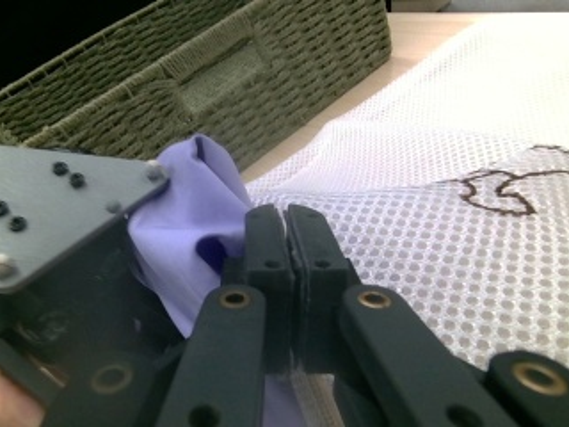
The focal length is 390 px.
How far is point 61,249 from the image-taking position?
92 millimetres

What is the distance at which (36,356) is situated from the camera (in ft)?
0.385

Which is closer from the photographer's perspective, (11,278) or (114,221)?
(11,278)

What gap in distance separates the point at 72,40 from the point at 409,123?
1054 millimetres

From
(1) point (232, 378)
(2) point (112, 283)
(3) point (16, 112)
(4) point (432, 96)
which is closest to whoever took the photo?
(1) point (232, 378)

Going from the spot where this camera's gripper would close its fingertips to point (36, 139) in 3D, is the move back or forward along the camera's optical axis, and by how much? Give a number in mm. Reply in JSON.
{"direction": "forward", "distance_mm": 136}

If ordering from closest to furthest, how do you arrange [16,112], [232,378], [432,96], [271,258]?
[232,378] < [271,258] < [432,96] < [16,112]

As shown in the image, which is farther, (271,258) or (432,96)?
(432,96)

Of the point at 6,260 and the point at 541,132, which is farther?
the point at 541,132

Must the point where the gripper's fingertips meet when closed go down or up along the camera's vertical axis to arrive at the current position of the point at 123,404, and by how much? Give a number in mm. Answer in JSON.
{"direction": "down", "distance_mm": 19}

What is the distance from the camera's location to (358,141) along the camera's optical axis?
12.86 inches

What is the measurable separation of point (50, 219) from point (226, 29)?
0.836 ft

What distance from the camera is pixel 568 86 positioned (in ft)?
0.956

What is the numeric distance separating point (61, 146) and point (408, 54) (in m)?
0.345

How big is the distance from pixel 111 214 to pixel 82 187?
0.012 meters

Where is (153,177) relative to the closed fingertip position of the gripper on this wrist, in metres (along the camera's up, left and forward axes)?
(0.017, 0.037, 0.002)

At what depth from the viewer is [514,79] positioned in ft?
1.040

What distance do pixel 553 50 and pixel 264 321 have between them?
0.368 meters

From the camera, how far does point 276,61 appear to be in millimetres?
339

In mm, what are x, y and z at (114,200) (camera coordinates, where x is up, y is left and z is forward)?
(4, 49, 108)

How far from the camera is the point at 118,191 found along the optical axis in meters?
0.110

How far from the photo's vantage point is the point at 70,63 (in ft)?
1.474

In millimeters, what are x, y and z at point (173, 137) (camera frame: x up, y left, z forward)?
(62, 91, 310)

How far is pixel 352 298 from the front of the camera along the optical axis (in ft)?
0.241

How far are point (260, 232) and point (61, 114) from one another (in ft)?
1.575

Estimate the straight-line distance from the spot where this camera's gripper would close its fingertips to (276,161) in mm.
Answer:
247

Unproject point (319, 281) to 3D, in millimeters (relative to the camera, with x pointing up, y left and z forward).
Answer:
(-14, -7, 80)
